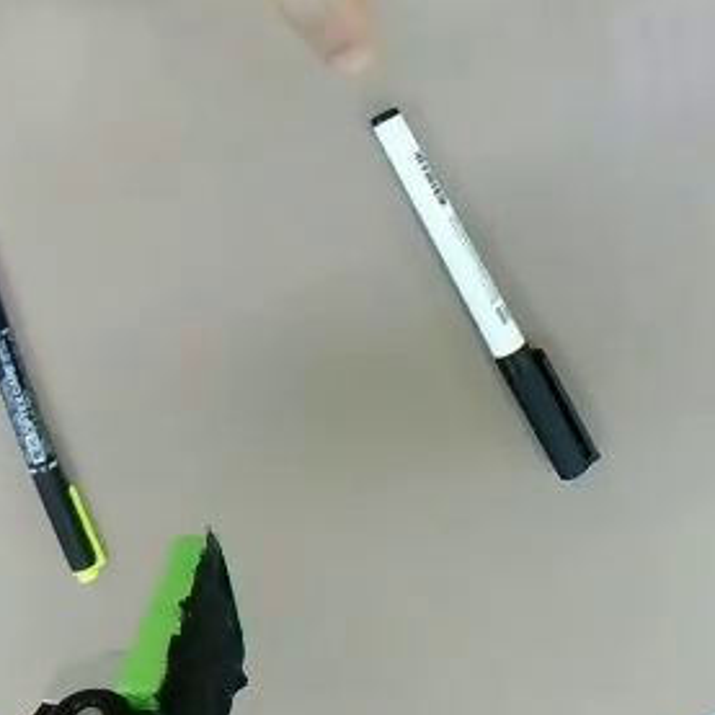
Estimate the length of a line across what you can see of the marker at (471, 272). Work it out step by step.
Real size ~ 13.6 cm
Opposite edges: (384, 115), (582, 471)
Size in the image = sqrt((582 - 384)**2 + (471 - 115)**2) = 407 px
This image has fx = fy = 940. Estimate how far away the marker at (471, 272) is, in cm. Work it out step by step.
Distance from the camera = focal length * real size / size in the image = 940 * 13.6 / 407 = 31.4 cm
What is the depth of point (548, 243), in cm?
30.5
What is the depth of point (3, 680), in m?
0.344
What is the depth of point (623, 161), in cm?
29.9
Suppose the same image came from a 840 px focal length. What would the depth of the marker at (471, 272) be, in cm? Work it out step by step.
Distance from the camera = focal length * real size / size in the image = 840 * 13.6 / 407 = 28.1 cm
